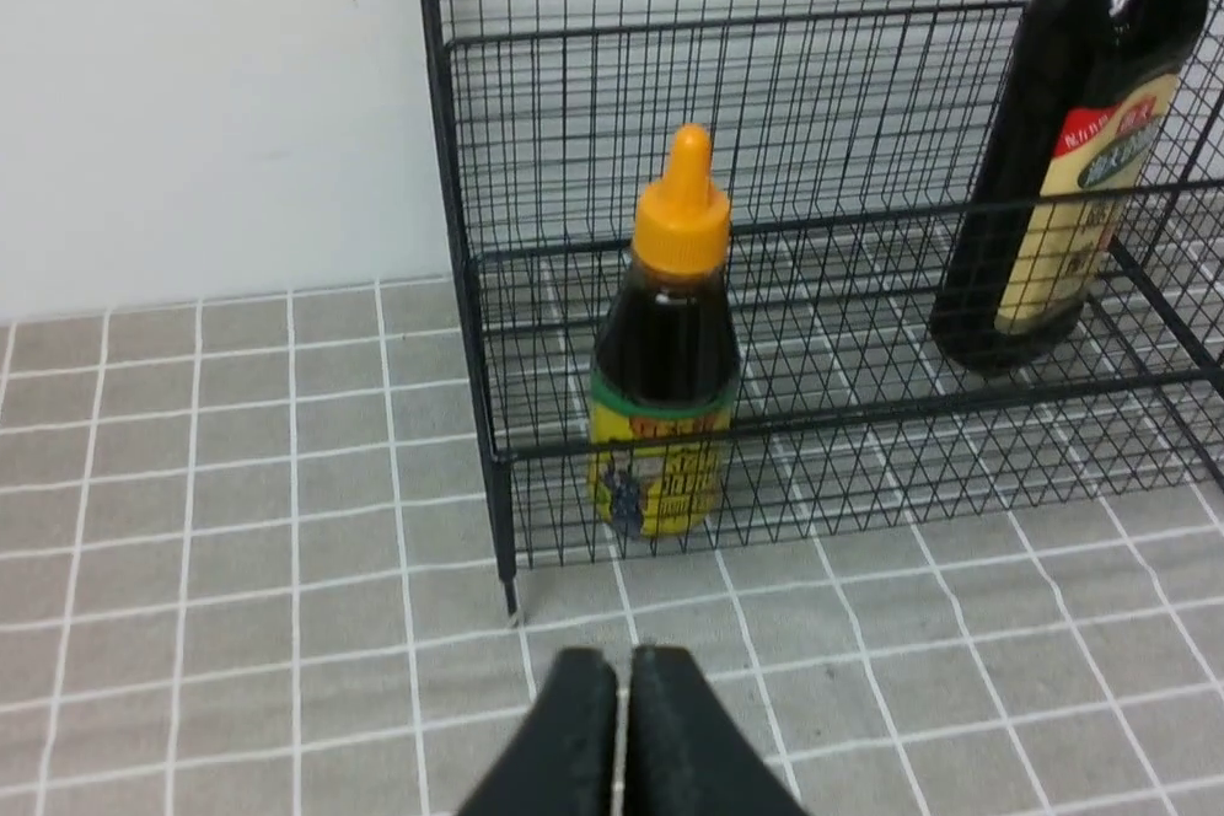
From this photo, how wide is the orange cap?
Answer:
1 inch.
What would the orange cap measure tip to tip?
Answer:
2 inches.
Let me know the depth of the orange cap.
Answer:
14 inches.
